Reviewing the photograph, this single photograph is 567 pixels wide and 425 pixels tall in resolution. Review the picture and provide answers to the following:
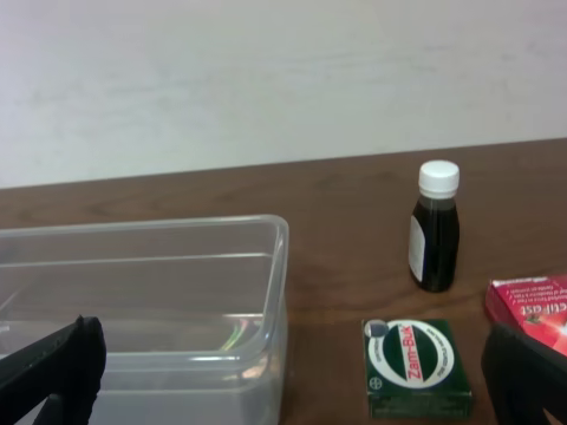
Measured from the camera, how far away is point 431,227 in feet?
1.00

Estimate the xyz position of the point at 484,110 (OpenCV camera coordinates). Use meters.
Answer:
(0.298, -0.151, 0.555)

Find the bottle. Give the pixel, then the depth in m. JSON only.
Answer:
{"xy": [435, 228], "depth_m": 0.305}

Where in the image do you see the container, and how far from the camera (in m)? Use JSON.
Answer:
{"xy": [106, 294], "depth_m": 0.343}

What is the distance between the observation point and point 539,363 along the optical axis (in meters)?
0.07

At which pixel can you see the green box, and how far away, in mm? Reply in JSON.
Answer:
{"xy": [415, 363], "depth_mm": 250}

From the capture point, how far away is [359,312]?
330 mm

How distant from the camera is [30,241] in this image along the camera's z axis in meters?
0.32

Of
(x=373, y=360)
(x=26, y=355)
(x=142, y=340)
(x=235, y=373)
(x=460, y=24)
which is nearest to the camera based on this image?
(x=26, y=355)

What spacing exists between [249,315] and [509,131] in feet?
1.60

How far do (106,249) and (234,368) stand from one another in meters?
0.18

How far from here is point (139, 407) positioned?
0.747 ft

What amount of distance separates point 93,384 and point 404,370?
20.8 centimetres

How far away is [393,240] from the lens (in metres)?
0.41

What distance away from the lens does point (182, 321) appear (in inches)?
13.54

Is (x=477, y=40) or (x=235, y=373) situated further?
(x=477, y=40)

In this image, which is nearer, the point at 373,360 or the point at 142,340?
the point at 373,360

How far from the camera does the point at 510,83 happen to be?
0.53 m

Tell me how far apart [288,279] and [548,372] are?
315 mm

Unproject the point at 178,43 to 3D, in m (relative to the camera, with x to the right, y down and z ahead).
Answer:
(-0.141, -0.230, 0.521)
